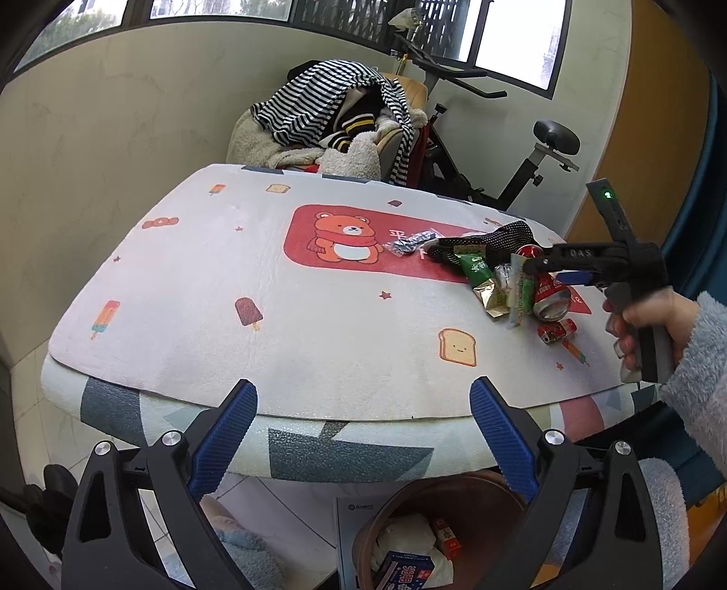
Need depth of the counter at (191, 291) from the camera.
24.7 centimetres

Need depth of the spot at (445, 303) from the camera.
30.5 centimetres

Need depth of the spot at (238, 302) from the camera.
25.0 centimetres

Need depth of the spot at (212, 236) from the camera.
32.2 centimetres

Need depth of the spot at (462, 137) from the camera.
120.9 centimetres

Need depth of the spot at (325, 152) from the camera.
75.9 centimetres

